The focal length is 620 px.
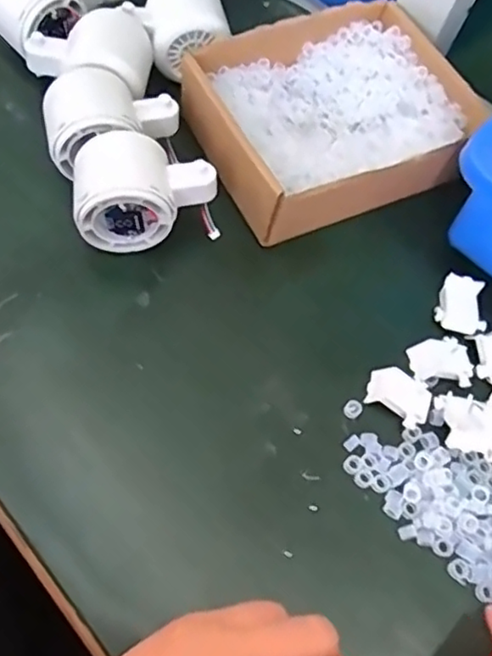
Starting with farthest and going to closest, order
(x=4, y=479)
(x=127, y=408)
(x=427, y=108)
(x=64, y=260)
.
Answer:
(x=427, y=108) → (x=64, y=260) → (x=127, y=408) → (x=4, y=479)

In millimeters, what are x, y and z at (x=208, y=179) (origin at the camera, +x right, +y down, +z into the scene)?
(-23, -89, 363)

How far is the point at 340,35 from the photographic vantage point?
17.36 inches

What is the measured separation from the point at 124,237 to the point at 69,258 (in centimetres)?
3.7

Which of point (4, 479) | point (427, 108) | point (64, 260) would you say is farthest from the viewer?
point (427, 108)

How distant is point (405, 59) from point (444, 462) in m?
0.276

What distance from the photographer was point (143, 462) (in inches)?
12.76

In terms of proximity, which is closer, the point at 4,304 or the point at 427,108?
the point at 4,304

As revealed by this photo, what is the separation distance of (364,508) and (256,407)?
0.246 feet

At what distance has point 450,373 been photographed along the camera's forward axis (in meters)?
0.370

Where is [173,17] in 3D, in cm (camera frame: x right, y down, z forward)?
(-5.1, -22.0, 42.3)

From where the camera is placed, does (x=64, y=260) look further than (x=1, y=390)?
Yes

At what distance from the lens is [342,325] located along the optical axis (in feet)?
1.246

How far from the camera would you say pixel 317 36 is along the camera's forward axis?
1.432 feet

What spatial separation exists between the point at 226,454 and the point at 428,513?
0.106 m

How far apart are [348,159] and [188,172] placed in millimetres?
113

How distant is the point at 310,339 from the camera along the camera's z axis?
37.5 cm

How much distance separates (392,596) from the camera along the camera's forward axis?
31.6cm

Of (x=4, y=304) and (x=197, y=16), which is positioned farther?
(x=197, y=16)

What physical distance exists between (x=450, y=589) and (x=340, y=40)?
0.356 meters

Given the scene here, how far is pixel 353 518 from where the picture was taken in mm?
329

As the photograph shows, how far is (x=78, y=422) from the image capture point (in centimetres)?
32.7

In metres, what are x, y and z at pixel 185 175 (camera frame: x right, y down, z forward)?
(-0.036, -0.090, 0.360)
